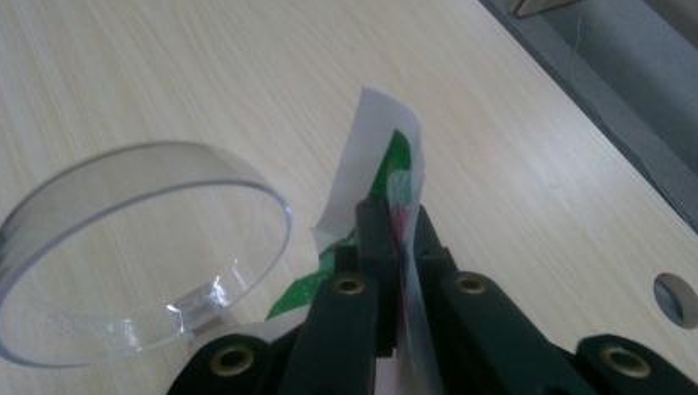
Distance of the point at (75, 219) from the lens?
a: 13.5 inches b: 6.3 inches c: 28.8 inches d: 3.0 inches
d
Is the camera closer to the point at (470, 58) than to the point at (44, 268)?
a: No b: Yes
a
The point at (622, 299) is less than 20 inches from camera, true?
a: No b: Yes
b
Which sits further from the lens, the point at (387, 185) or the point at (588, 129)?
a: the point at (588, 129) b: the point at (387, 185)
a
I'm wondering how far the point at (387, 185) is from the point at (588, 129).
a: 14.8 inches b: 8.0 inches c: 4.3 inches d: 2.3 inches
a
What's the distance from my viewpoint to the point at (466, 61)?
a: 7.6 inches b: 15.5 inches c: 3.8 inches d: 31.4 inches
b
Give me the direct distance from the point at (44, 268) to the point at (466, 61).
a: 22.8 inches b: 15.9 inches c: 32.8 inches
b
